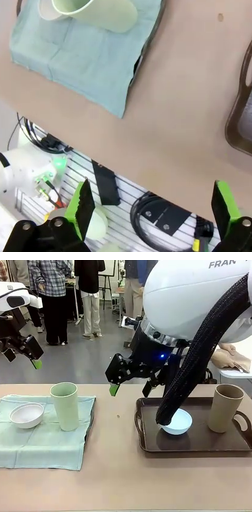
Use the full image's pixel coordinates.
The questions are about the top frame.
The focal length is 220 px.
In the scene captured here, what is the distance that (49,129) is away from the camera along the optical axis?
1.685ft

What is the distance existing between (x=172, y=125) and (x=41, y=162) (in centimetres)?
46.1

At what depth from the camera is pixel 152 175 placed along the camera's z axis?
1.371ft

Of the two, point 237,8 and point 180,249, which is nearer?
point 237,8

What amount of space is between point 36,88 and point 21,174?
26.3 centimetres

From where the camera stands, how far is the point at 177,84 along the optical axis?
374mm

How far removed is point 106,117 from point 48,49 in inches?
8.31

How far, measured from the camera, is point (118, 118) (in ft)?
1.418

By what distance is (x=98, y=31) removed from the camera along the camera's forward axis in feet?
1.368

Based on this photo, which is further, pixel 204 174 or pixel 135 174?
pixel 135 174

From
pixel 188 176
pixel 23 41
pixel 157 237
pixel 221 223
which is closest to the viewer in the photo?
pixel 221 223

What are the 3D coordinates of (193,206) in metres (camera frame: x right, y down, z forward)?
(0.128, 0.155, 0.391)

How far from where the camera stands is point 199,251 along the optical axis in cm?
49.7

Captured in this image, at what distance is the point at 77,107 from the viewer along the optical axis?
1.543 ft

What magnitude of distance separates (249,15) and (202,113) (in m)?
0.196

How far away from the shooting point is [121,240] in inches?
25.60

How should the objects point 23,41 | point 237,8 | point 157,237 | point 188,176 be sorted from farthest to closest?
point 157,237 > point 23,41 > point 188,176 > point 237,8

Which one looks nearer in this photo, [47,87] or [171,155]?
[171,155]

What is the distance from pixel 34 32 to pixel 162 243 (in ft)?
2.238

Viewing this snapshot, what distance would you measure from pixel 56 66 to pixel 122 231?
0.516 metres

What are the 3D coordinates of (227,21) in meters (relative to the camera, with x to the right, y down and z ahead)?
(0.170, -0.181, 0.320)

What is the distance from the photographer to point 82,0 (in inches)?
11.82

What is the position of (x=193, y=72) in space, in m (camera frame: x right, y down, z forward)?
(0.115, -0.092, 0.359)
